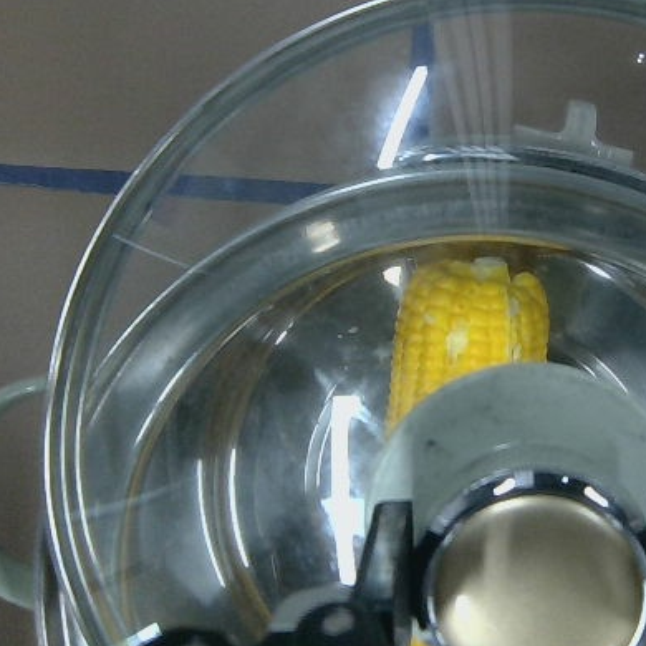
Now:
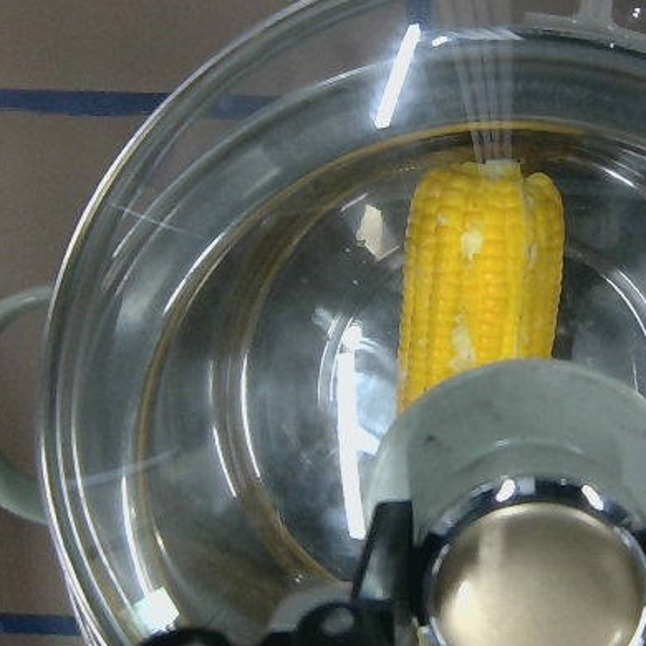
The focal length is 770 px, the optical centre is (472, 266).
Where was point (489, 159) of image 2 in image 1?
[478, 258]
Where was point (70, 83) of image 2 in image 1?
[82, 163]
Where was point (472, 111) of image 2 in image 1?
[463, 225]
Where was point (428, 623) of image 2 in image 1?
moved
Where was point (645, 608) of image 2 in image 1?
moved
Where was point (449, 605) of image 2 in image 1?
moved
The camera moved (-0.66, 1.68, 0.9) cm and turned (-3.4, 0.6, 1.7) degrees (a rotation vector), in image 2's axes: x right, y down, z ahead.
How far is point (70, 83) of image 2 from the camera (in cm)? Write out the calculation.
In image 1: (82, 163)
Lens distortion: small
Without the rotation = (82, 163) rotated by (3.4, -0.6, -1.7) degrees = (64, 127)
Shift in y = 127 − 83 = 44 px
Pixels from centre = 127 − 266 = -139 px
Depth = (focal length × move down − pixels from centre × move ahead) / shift = (770 × 1.68 − (-139) × 0.9) / 44 = (1293.6 − (-125.1)) / 44 = 1418.7 / 44 = 32.2 cm
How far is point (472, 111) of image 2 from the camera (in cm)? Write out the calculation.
In image 1: (463, 225)
Lens distortion: small
Without the rotation = (463, 225) rotated by (3.4, -0.6, -1.7) degrees = (453, 179)
Shift in y = 179 − 111 = 68 px
Pixels from centre = 179 − 266 = -87 px
Depth = (focal length × move down − pixels from centre × move ahead) / shift = (770 × 1.68 − (-87) × 0.9) / 68 = (1293.6 − (-78.3)) / 68 = 1371.9 / 68 = 20.2 cm
